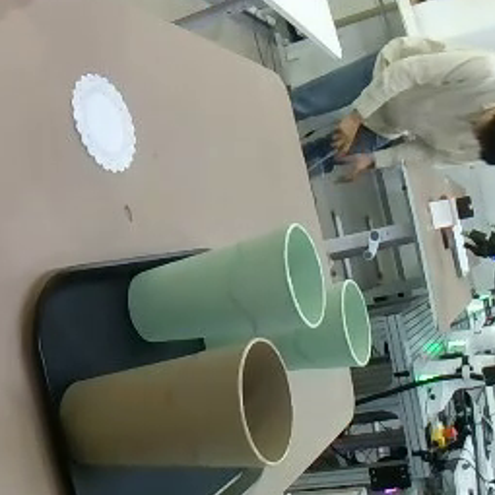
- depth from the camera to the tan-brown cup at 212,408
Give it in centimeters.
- Approx. 44.0cm
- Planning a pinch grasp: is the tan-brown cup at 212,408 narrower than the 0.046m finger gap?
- No
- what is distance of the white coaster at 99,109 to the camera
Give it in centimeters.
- Approx. 63.3cm
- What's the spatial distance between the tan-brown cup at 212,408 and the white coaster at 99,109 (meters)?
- Approx. 0.333m
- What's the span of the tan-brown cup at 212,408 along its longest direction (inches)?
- Approx. 6.5in
